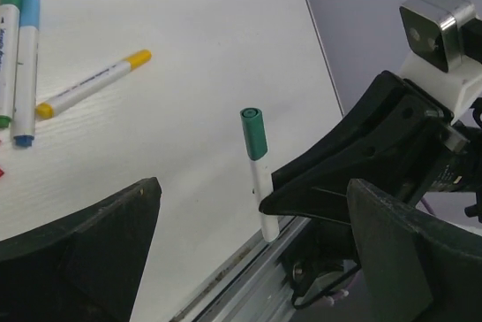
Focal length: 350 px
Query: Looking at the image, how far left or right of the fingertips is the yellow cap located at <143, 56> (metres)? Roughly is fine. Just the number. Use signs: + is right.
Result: -0.11
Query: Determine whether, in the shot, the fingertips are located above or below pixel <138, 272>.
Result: above
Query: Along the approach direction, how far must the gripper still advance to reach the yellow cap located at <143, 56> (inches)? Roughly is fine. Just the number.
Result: 8
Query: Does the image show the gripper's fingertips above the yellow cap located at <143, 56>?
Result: no
